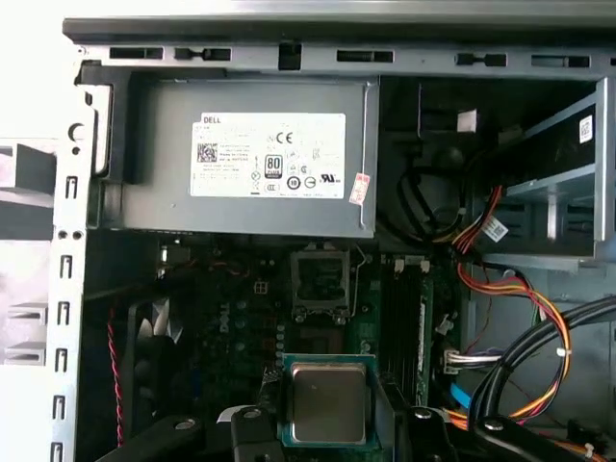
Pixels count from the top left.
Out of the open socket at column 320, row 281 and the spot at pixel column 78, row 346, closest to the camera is the spot at pixel column 78, row 346.
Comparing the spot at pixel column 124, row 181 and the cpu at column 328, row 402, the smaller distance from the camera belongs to the cpu at column 328, row 402.
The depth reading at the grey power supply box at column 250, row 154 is one hundred ninety-three millimetres.
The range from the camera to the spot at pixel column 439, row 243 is three hundred nineteen millimetres.
